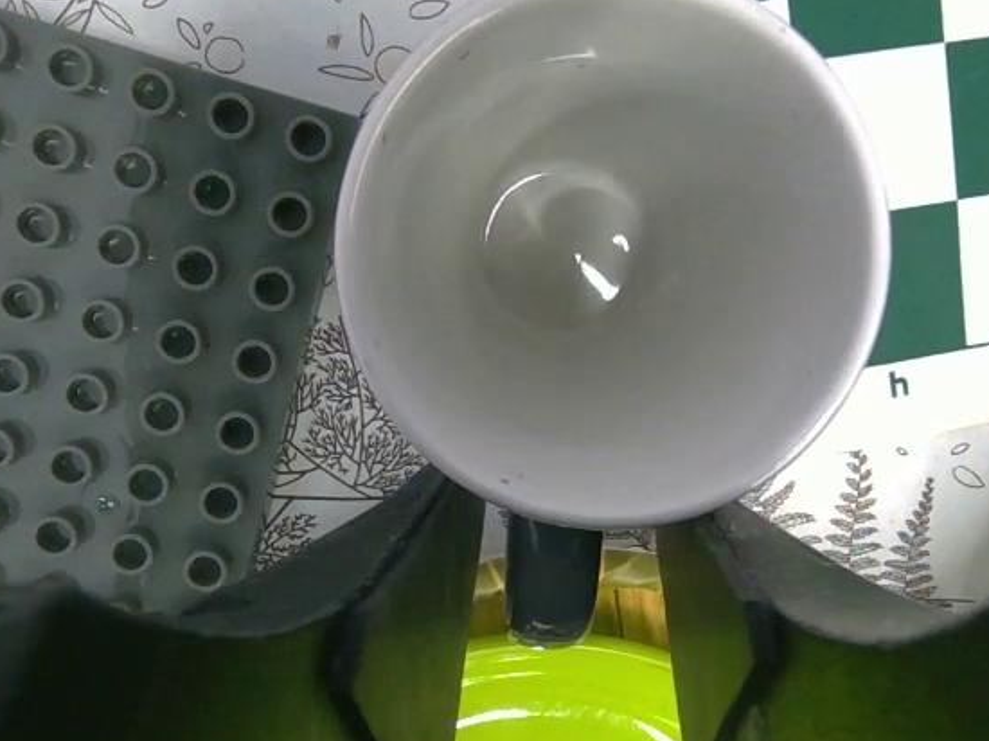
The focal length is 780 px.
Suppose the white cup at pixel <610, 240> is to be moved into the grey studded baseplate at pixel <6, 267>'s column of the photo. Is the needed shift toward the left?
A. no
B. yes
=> B
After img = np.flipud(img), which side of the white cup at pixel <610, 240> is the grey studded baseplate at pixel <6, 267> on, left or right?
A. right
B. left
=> B
